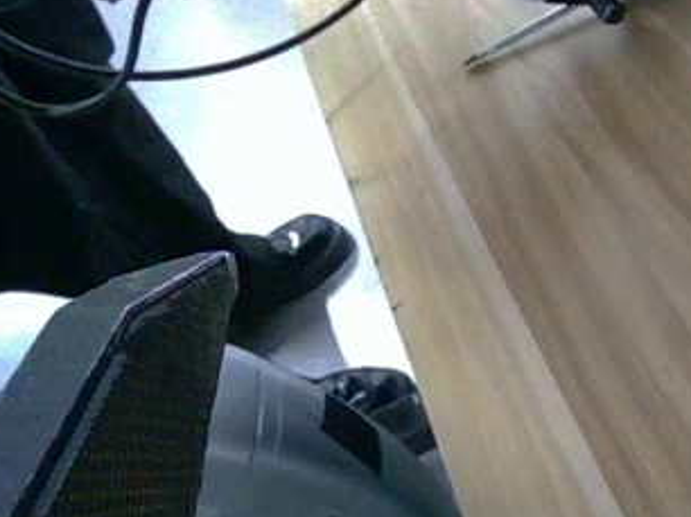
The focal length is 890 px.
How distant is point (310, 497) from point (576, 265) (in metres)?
0.221

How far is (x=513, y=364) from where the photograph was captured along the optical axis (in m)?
0.366

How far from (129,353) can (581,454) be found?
0.278m

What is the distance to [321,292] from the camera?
1371 millimetres

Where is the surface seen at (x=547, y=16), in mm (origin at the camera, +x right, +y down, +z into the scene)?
(115, -138, 493)

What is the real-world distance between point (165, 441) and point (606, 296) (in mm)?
307

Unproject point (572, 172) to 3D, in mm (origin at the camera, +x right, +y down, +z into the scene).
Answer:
(109, -41, 419)

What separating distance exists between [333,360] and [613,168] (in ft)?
2.945

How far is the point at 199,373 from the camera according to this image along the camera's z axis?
9.5 cm

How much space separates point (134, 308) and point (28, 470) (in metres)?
0.020

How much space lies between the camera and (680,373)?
32.8cm

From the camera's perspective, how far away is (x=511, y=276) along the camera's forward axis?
1.296 feet

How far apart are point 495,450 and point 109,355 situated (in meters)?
0.288

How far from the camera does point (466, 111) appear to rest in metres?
0.480

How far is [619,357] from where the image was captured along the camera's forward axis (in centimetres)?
34.4

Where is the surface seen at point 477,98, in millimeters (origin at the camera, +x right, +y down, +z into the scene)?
(73, -88, 484)

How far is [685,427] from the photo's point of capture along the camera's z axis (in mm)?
314

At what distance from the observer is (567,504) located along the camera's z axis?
0.318m
